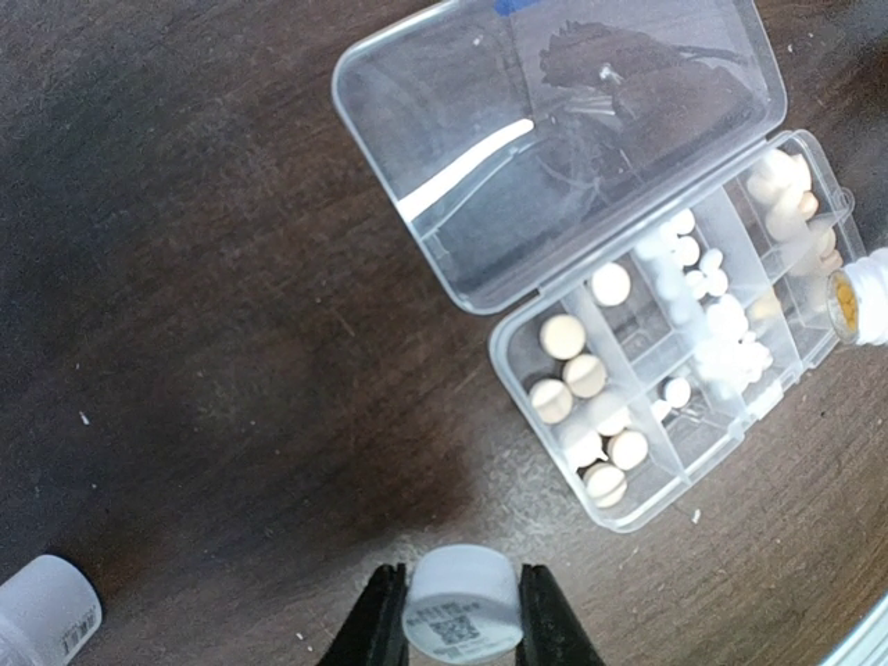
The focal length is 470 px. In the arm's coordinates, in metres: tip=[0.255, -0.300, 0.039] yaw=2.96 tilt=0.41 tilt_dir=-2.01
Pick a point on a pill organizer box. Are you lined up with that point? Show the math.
Pill organizer box: at (534, 135)
Where the gripper would land: (460, 589)
Offset right in the image ≈ 0.024 m
Offset up in the image ≈ 0.110 m
Image right, in the arm's axes = (cos(yaw), sin(yaw)) = (cos(2.96), sin(2.96)) = (-0.984, 0.181)
Image up, in the arm's axes = (-sin(yaw), cos(yaw)) = (-0.181, -0.984)
Move = offset right · image right + offset up · image up = 0.024 · (-0.984, 0.181) + 0.110 · (-0.181, -0.984) = (-0.044, -0.104) m
Target = tip + move = (0.255, -0.300) + (-0.044, -0.104) = (0.211, -0.404) m
Distance to move = √((-0.044)² + (-0.104)²) = 0.113 m
Lined up (within 0.02 m)? 0.113 ≥ 0.02, so no
